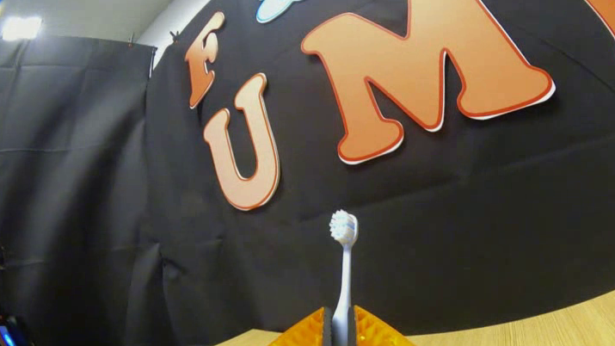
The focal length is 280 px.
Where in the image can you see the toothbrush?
(343,276)

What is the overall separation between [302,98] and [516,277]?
521mm

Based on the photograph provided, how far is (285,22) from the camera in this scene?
55.3 centimetres

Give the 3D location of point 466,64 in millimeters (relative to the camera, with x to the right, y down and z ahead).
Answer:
(223, -184, 321)

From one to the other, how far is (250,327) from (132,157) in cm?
78.1

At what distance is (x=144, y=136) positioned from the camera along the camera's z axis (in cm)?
94.1

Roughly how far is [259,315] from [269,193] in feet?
1.286

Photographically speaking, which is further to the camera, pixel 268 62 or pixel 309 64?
pixel 268 62

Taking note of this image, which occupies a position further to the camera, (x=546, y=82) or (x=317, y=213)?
(x=317, y=213)

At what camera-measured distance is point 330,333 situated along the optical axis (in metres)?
0.108

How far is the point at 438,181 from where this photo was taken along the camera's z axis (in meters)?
0.376

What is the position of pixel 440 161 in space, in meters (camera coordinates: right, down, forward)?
(0.194, -0.022, 0.371)

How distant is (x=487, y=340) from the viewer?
1.004 ft

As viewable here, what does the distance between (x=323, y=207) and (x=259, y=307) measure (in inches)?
15.47

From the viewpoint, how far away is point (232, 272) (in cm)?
70.3

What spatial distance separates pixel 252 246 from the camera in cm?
65.1

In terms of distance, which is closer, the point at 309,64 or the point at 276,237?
the point at 309,64

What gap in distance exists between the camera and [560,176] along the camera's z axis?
10.14 inches
